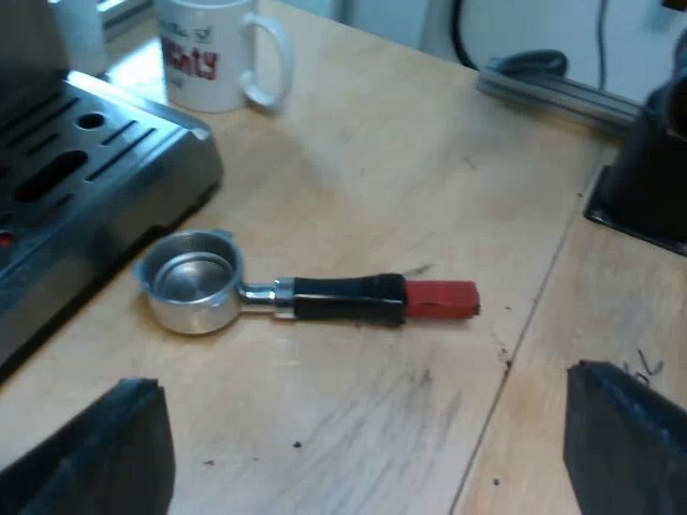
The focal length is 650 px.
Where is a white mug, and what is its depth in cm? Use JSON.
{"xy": [206, 34], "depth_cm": 51.0}
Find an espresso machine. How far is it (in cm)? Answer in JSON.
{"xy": [105, 166], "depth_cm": 40.9}
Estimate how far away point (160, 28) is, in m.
0.53
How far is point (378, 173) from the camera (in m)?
0.53
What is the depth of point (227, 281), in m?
0.40
